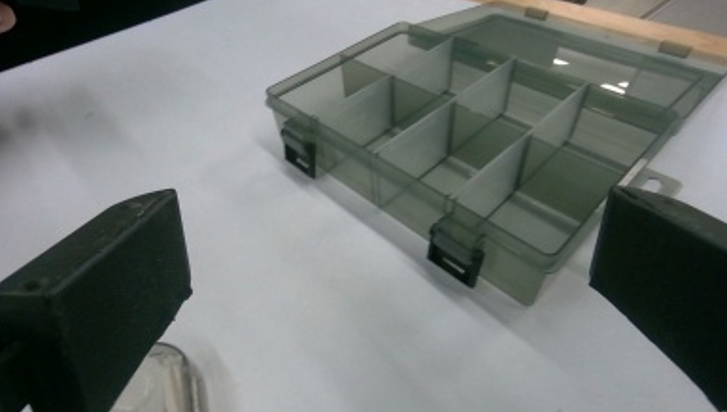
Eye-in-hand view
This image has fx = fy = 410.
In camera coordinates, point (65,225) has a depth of 9.7 in.
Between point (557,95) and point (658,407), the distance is 6.9 in.
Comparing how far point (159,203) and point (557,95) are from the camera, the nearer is point (159,203).
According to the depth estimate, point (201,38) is 16.7 in from the camera.
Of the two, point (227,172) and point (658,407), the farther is point (227,172).
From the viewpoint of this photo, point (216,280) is 8.3 in away.
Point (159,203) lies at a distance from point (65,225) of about 8.7 in.
